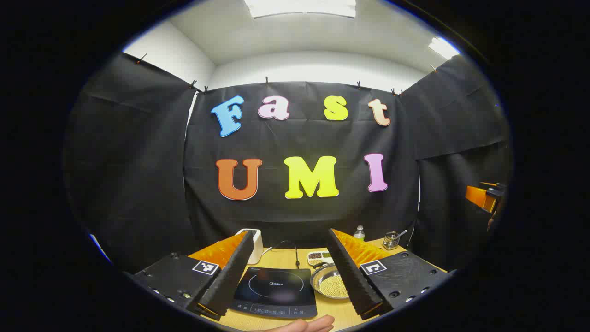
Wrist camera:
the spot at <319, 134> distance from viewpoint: 951mm.
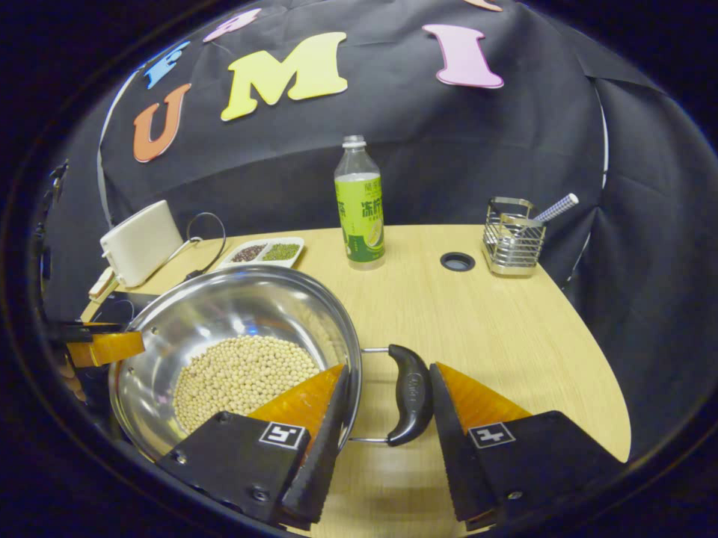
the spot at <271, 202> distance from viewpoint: 599mm.
